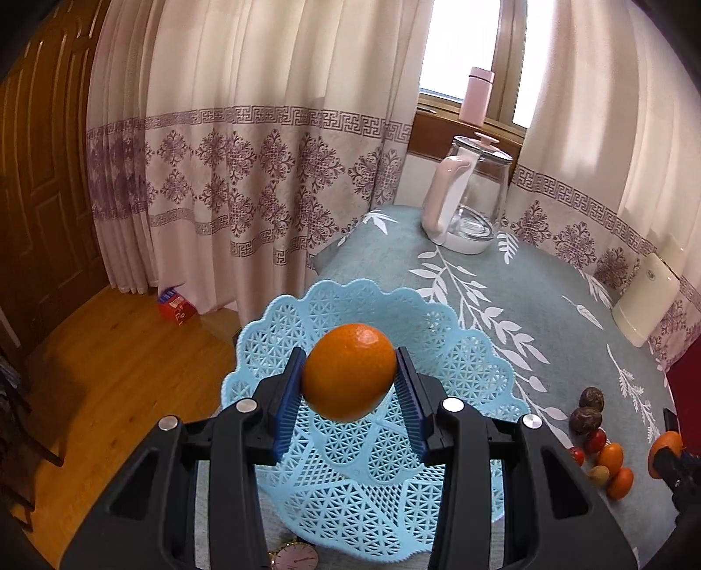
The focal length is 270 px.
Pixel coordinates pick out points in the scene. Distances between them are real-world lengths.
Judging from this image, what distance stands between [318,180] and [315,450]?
0.623 metres

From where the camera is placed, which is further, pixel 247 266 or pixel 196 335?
pixel 196 335

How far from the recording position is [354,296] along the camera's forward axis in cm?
23.7

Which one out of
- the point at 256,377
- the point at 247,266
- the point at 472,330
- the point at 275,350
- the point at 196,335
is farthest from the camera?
the point at 196,335

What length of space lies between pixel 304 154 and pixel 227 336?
795mm

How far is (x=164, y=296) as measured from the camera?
1.095m

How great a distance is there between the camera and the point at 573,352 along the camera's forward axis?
283mm

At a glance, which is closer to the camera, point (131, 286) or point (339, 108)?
point (339, 108)

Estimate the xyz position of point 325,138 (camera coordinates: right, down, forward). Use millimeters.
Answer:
(-53, -360, 580)

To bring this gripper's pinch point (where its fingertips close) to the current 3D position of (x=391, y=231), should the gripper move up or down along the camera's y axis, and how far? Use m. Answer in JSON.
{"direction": "up", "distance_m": 0.129}

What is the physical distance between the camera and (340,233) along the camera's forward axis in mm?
702

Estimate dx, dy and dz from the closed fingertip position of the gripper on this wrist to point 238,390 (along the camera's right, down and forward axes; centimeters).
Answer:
(-6.3, 2.4, 0.7)

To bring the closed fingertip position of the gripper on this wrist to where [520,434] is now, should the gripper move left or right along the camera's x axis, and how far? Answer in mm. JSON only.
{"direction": "right", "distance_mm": 52}

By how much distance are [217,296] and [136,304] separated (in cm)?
57.7

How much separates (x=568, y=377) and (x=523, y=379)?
0.089 m

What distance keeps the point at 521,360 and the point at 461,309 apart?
0.339 feet

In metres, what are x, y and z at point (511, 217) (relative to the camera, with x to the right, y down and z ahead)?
(0.387, -0.165, 0.537)

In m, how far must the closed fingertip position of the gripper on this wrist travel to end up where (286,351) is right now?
0.081

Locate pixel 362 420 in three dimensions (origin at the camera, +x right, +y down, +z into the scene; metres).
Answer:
(0.012, 0.102, 0.189)

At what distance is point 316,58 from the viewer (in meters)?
0.470

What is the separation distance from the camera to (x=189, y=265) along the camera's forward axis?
1.019 m

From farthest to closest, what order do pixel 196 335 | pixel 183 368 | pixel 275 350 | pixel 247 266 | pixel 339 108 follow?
1. pixel 196 335
2. pixel 183 368
3. pixel 247 266
4. pixel 339 108
5. pixel 275 350

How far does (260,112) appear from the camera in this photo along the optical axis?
0.566m

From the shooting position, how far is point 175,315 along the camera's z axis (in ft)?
3.482

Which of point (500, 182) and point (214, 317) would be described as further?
point (214, 317)

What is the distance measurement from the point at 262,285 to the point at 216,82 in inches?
28.09

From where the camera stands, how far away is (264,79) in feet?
1.660
